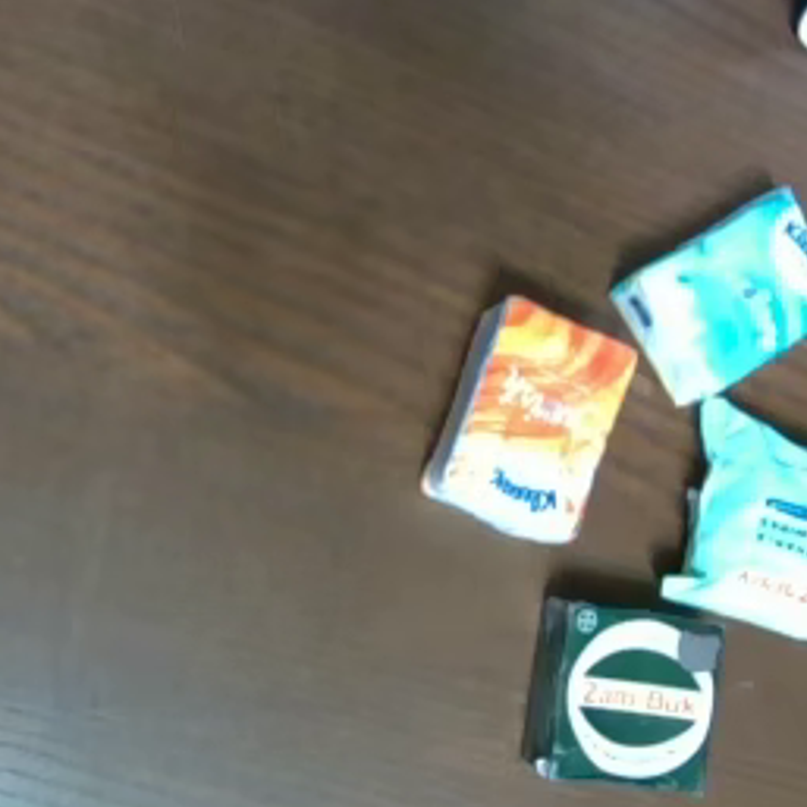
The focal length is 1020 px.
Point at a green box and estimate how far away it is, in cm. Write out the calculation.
Position in the image: (629, 660)
Edges: (532, 685), (712, 708)
Size in pixels = sqrt((712 - 532)^2 + (708 - 685)^2) = 181 px
True size ≈ 6.5 cm
Depth = focal length * true size / size in pixels = 1020 * 6.5 / 181 = 36.6 cm
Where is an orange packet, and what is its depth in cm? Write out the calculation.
Position in the image: (544, 384)
Edges: (493, 521), (568, 321)
Size in pixels = sqrt((568 - 493)^2 + (521 - 321)^2) = 214 px
True size ≈ 7.4 cm
Depth = focal length * true size / size in pixels = 1020 * 7.4 / 214 = 35.3 cm
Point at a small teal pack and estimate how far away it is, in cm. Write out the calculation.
Position in the image: (739, 293)
Edges: (697, 238), (770, 359)
Size in pixels = sqrt((770 - 697)^2 + (359 - 238)^2) = 141 px
True size ≈ 5.1 cm
Depth = focal length * true size / size in pixels = 1020 * 5.1 / 141 = 36.9 cm
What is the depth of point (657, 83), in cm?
39.5
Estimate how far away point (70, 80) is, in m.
0.35
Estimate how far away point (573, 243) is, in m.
0.39
